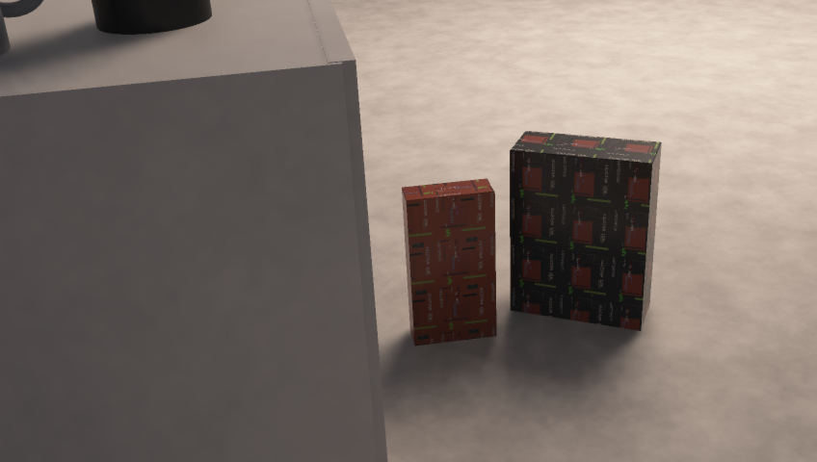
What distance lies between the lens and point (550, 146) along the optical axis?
1038mm

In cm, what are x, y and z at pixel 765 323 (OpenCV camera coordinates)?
(41.4, 10.8, 107.2)

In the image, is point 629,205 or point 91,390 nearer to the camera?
point 91,390

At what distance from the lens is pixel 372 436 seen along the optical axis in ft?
2.144

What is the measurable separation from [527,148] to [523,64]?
108.3 cm

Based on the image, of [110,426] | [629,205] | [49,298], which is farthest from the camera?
[629,205]

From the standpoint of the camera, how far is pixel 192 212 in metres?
0.559

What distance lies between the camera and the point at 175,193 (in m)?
0.552

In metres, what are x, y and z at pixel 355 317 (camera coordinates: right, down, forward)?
(-0.035, 0.057, 0.609)

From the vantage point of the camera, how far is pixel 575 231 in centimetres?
104.8

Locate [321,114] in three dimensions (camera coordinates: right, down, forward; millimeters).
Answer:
(-51, -69, 545)

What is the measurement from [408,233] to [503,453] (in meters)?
0.258

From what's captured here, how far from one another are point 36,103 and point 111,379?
188 mm

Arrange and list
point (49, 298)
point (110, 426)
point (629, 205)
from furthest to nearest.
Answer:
point (629, 205), point (110, 426), point (49, 298)

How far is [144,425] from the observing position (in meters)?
0.619

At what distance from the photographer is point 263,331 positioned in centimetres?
60.2

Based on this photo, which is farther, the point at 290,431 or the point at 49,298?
the point at 290,431

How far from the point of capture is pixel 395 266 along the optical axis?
1.247 meters

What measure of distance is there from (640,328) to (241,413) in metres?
0.585

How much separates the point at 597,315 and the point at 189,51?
0.656 m

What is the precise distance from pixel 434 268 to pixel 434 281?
1.7cm

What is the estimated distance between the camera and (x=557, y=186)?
3.386ft
